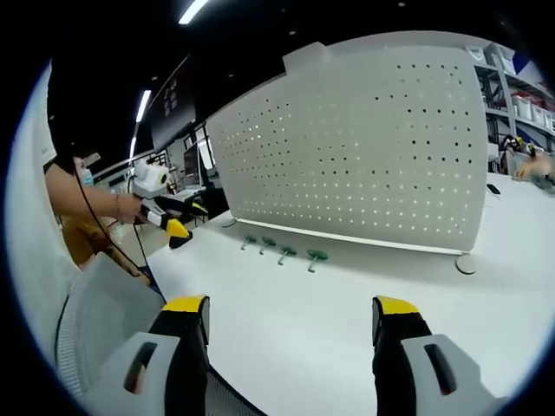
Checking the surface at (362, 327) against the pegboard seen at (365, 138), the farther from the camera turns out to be the pegboard seen at (365, 138).
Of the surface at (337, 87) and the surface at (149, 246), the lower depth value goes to the surface at (337, 87).
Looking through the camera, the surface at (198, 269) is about three hundred ninety-seven millimetres away.
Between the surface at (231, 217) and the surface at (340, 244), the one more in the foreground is the surface at (340, 244).
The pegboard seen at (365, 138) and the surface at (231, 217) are five hundred seventy-five millimetres apart.
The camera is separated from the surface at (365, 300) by two hundred thirty-three millimetres.
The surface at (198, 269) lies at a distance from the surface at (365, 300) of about three hundred seventy-three millimetres.
